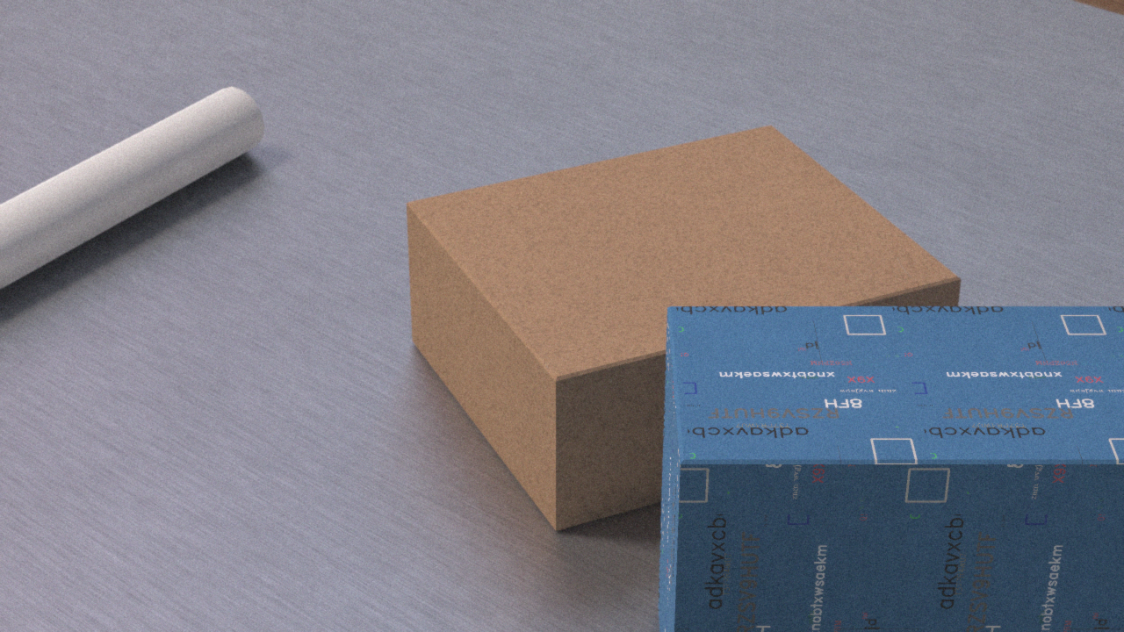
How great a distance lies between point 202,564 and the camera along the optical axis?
59.0 centimetres

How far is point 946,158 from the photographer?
2.635ft

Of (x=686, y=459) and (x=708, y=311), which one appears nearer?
(x=686, y=459)

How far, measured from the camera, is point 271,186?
784 millimetres

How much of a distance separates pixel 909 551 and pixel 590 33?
46.3 cm

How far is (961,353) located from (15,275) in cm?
34.9

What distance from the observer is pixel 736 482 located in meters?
0.469

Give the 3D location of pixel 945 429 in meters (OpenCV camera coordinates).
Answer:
(0.086, 0.026, 0.477)

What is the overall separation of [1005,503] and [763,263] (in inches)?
6.77

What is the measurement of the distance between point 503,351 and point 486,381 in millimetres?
23

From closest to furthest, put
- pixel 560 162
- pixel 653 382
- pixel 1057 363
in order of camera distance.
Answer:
pixel 1057 363 → pixel 653 382 → pixel 560 162

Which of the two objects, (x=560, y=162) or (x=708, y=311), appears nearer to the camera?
(x=708, y=311)

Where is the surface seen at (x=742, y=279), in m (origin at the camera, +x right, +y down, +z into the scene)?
(0.053, -0.011, 0.621)

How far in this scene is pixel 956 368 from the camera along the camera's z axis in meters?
0.499

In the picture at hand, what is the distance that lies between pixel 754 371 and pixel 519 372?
0.119m

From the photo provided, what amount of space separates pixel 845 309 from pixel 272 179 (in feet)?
1.064

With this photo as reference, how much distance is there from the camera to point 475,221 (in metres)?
0.652

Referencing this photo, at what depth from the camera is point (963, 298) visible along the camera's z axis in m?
0.714

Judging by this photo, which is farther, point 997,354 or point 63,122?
point 63,122

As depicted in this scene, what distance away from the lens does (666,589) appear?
1.740ft

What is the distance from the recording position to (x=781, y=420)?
48.0 cm

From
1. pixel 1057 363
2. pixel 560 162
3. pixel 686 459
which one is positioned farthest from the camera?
pixel 560 162

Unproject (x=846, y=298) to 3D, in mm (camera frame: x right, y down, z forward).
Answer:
(82, -5, 612)
